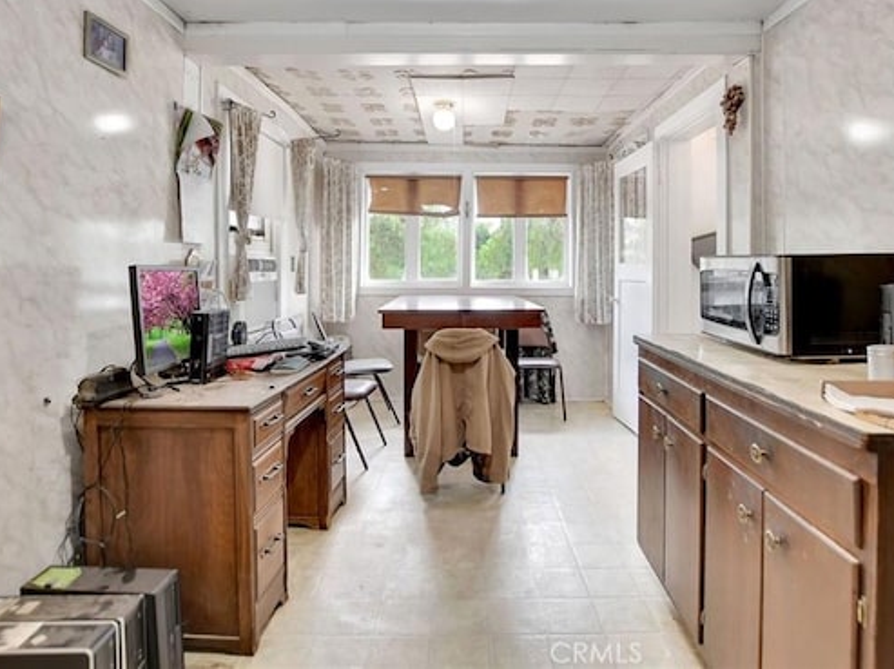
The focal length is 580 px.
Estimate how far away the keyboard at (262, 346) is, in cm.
265.4
